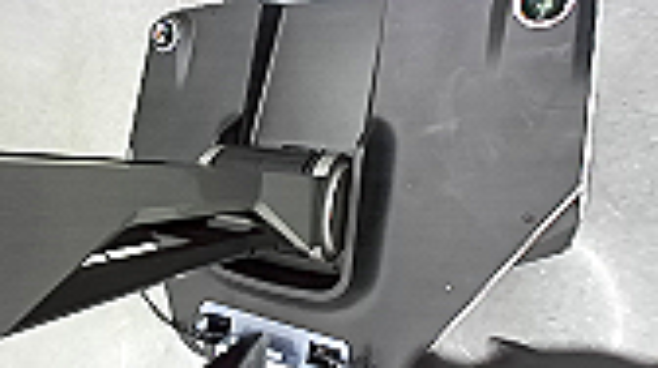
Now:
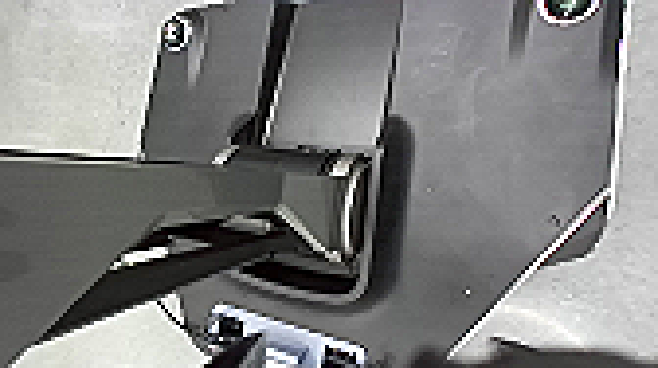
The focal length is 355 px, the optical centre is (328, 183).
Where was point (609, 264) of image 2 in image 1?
[589, 260]
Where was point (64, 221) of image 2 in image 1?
[36, 218]
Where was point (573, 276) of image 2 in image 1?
[557, 272]
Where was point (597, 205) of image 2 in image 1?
[569, 202]
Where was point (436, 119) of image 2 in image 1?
[417, 119]
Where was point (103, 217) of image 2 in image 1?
[75, 214]
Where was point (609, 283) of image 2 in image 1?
[591, 279]
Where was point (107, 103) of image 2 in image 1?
[99, 103]
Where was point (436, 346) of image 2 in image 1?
[419, 340]
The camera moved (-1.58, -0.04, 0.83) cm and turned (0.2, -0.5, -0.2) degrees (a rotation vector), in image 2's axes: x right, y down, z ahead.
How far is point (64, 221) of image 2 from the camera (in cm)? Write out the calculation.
Match in image 1: (36, 218)
Lens distortion: small
With the camera's turn undone = (36, 218) rotated by (-0.2, 0.5, 0.2) degrees = (41, 218)
Parallax in x = 41 - 64 = -23 px
Pixels from centre = 41 - 328 = -287 px
Depth = (focal length × move right - pixels from centre × move ahead) / parallax = (355 × (-1.58) - (-287) × 0.83) / (-23) = (-560.9 - (-238.21)) / (-23) = -322.69 / (-23) = 14.0 cm
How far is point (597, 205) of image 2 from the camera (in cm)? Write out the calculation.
Match in image 1: (569, 202)
Lens distortion: small
With the camera's turn undone = (569, 202) rotated by (-0.2, 0.5, 0.2) degrees = (574, 204)
Parallax in x = 574 - 597 = -23 px
Pixels from centre = 574 - 328 = 246 px
Depth = (focal length × move right - pixels from centre × move ahead) / parallax = (355 × (-1.58) - 246 × 0.83) / (-23) = (-560.9 - 204.18) / (-23) = -765.08 / (-23) = 33.3 cm
